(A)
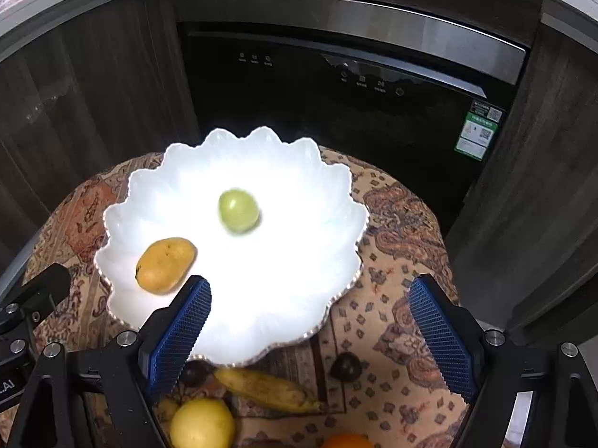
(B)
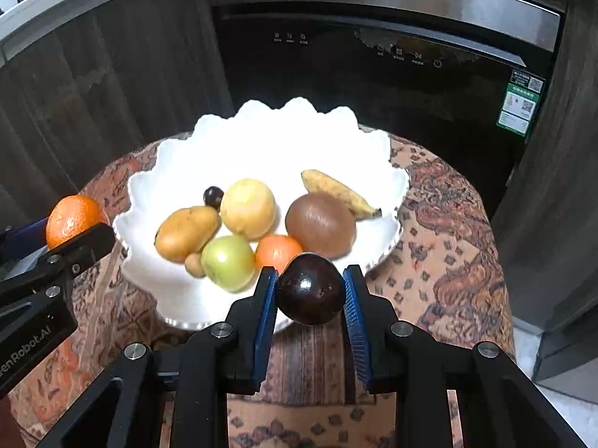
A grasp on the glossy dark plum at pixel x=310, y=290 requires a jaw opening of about 3 cm.
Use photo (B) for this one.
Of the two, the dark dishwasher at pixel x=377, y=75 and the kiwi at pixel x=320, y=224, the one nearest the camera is the kiwi.
